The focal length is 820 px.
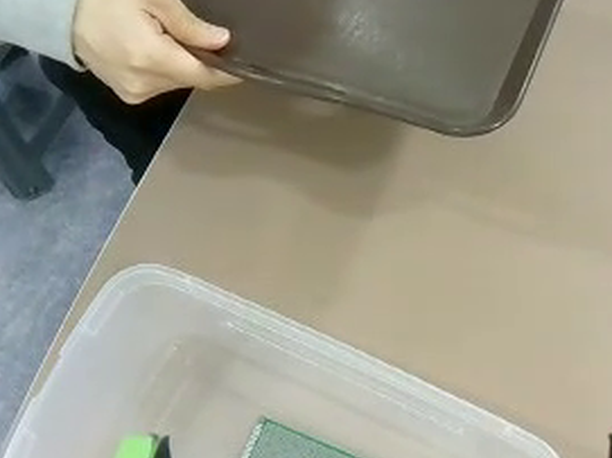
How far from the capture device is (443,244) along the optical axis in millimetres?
622

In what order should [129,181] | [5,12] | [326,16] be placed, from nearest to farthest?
1. [5,12]
2. [326,16]
3. [129,181]

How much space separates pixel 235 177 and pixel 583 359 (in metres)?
0.311

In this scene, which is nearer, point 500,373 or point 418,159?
point 500,373

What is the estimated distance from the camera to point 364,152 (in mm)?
664

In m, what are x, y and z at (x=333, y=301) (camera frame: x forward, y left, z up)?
(0.614, -0.020, -0.055)

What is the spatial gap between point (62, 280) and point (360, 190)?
109.3cm

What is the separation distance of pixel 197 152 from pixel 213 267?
0.348 feet

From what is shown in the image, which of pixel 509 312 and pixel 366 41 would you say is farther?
pixel 509 312

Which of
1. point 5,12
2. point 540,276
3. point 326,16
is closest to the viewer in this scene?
point 5,12

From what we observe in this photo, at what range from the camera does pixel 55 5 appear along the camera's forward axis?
0.499 metres

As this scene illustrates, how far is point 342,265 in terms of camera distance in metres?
0.625

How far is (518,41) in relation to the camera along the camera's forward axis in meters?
0.509

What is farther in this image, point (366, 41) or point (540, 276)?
point (540, 276)

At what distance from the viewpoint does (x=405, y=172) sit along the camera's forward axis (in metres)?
0.652

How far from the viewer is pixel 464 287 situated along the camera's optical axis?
1.991 feet

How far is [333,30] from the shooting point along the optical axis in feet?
1.791

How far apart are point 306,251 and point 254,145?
0.107 meters

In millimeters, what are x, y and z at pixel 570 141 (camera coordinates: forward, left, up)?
(647, -218, 73)

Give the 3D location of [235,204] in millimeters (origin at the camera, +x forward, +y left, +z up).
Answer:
(657, 57, 20)

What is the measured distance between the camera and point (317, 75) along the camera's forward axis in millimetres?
530

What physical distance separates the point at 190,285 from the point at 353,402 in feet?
0.480

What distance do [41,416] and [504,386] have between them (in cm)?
32.2
